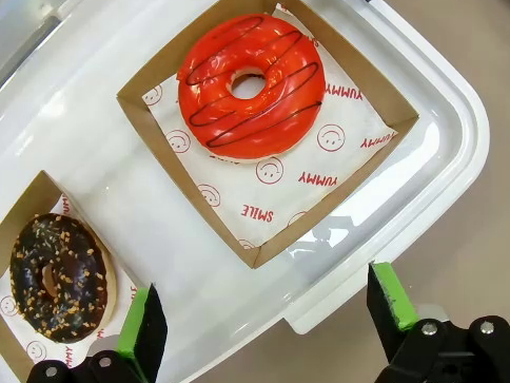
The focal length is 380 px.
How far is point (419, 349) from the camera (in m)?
0.08
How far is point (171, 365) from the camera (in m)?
0.23
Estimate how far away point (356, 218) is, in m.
0.23
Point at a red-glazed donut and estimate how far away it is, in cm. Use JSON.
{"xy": [263, 126], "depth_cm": 21.6}
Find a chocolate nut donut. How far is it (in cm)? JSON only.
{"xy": [61, 274], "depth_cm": 21.7}
